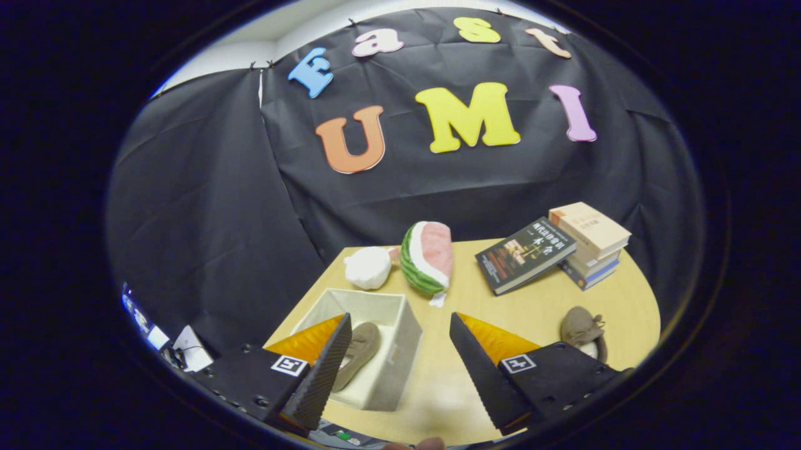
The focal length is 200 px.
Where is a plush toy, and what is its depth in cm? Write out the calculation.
Pixel: (427, 254)
Edges: (400, 257), (452, 257)
Size in pixels = 452 - 400 = 52 px
Physical size ≈ 14.3 cm
Distance = focal length × physical size / size in pixels = 200 × 14.3 / 52 = 55.0 cm
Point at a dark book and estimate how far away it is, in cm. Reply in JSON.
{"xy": [532, 250], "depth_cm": 47.0}
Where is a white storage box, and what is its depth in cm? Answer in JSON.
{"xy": [332, 305], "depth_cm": 42.9}
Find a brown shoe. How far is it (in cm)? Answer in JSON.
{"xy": [365, 341], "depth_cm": 38.5}
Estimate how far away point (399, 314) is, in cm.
31.1
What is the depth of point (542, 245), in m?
0.46
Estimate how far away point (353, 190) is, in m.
0.86
